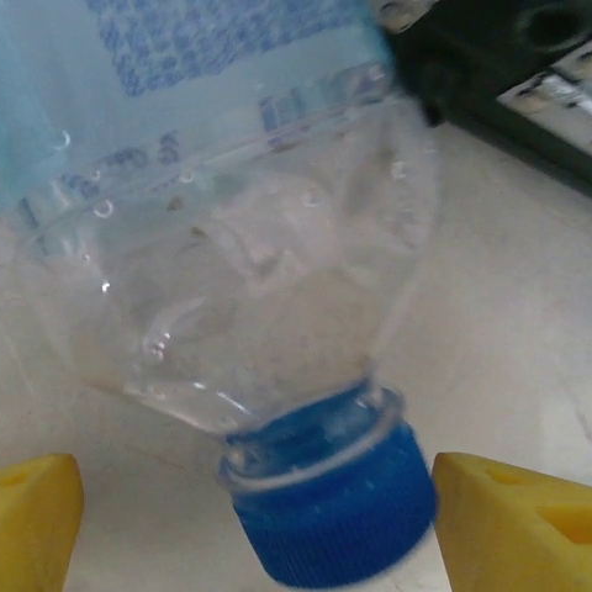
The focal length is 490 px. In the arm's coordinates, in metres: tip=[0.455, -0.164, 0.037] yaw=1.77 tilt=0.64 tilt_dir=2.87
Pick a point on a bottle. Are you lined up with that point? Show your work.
Bottle: pixel (233, 234)
Spot straight below the gripper: (254, 480)
Gap right in the picture ≈ -0.016 m
Gap up in the picture ≈ 0.038 m
Picture right, in the arm's axes = (cos(yaw), sin(yaw)) = (cos(1.77), sin(1.77)) = (-0.198, 0.980)
Picture up, in the arm's axes = (-sin(yaw), cos(yaw)) = (-0.980, -0.198)
Move = gap right × picture right + gap up × picture up = -0.016 × (-0.198, 0.980) + 0.038 × (-0.980, -0.198) = (-0.034, -0.023) m
Target = tip + move = (0.455, -0.164) + (-0.034, -0.023) = (0.421, -0.187) m
Length of the move = √((-0.034)² + (-0.023)²) = 0.041 m
Lined up (within 0.02 m)? 0.041 ≥ 0.02, so no
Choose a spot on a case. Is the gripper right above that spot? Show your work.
Case: pixel (535, 105)
Spot straight below the gripper: (254, 480)
Gap right in the picture ≈ 0.052 m
Gap up in the picture ≈ 0.073 m
Picture right, in the arm's axes = (cos(yaw), sin(yaw)) = (cos(1.77), sin(1.77)) = (-0.198, 0.980)
Picture up, in the arm's axes = (-sin(yaw), cos(yaw)) = (-0.980, -0.198)
Move = gap right × picture right + gap up × picture up = 0.052 × (-0.198, 0.980) + 0.073 × (-0.980, -0.198) = (-0.082, 0.037) m
Target = tip + move = (0.455, -0.164) + (-0.082, 0.037) = (0.373, -0.127) m
Length of the move = √((-0.082)² + 0.037²) = 0.090 m
Lined up (within 0.02 m)? 0.090 ≥ 0.02, so no
